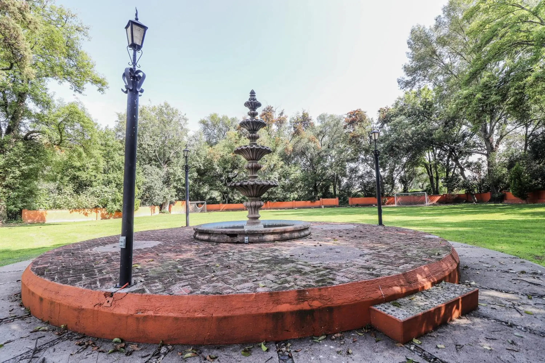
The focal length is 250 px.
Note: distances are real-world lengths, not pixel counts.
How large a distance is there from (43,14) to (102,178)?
1574 cm

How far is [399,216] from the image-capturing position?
1678cm

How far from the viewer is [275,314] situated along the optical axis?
2.58 m

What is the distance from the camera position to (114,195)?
2719cm

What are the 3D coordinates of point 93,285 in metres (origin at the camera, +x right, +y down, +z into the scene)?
(-2.36, 1.38, 3.24)

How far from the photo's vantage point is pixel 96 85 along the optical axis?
22.2m

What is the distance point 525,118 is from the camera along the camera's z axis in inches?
828

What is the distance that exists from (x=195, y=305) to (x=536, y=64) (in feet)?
73.1

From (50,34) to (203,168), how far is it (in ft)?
84.8

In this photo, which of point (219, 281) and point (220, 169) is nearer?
point (219, 281)

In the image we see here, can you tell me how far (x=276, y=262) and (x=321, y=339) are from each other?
6.28ft

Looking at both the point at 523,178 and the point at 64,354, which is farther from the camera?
the point at 523,178

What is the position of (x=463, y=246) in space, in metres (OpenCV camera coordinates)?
(5.33, 1.81, 6.84)

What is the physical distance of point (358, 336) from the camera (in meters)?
2.62

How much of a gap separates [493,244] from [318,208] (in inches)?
1141

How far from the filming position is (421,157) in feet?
117

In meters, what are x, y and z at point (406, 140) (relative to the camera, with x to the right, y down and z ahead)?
(17.43, -5.41, 32.00)

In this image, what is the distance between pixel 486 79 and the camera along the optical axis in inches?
672

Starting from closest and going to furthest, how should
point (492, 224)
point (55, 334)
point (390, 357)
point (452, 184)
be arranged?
1. point (390, 357)
2. point (55, 334)
3. point (492, 224)
4. point (452, 184)

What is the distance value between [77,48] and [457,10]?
121 feet

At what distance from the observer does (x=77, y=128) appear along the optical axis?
20.0 meters

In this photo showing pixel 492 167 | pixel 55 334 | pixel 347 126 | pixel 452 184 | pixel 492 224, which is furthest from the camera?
pixel 347 126

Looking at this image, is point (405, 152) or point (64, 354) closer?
point (64, 354)
